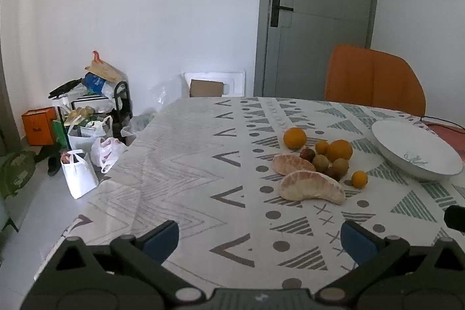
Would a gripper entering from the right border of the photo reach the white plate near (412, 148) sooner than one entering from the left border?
yes
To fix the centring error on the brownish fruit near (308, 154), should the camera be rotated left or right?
right
